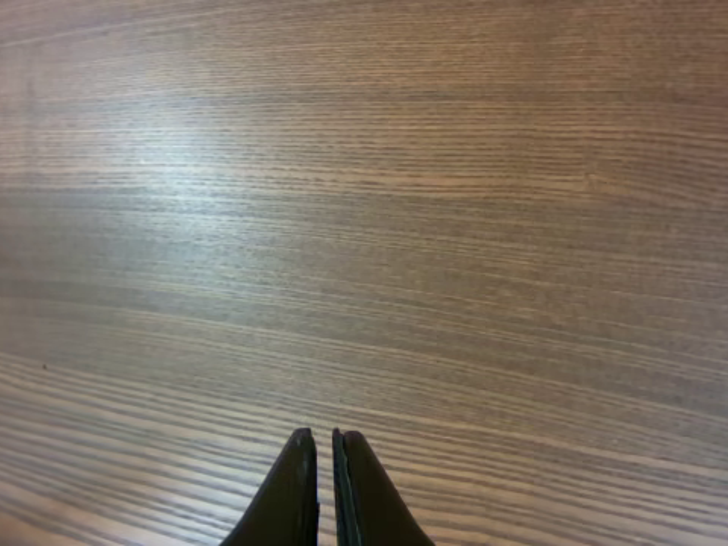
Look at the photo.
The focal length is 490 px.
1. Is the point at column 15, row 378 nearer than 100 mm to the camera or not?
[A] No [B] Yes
A
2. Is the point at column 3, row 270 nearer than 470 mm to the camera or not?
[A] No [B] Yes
B
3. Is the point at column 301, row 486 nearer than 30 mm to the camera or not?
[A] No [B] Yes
A
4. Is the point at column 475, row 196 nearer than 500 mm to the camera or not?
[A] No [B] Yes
B
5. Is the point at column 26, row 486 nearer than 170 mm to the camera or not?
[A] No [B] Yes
A
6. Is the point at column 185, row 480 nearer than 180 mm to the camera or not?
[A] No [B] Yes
A
